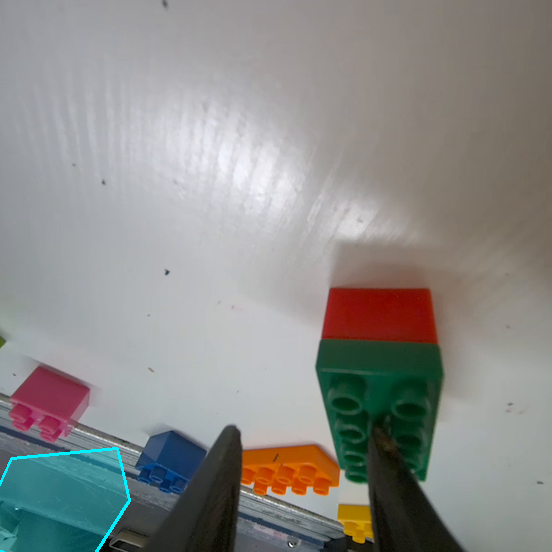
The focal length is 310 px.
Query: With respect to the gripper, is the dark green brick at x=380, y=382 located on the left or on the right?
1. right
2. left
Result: 1
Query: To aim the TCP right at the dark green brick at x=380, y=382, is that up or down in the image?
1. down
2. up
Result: 2
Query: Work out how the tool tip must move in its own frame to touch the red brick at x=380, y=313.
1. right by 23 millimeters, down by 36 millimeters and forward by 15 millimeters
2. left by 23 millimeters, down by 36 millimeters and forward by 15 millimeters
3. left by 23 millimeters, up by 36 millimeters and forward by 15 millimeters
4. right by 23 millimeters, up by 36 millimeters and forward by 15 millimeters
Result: 4
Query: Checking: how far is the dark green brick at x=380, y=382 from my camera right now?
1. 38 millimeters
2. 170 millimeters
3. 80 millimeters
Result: 3
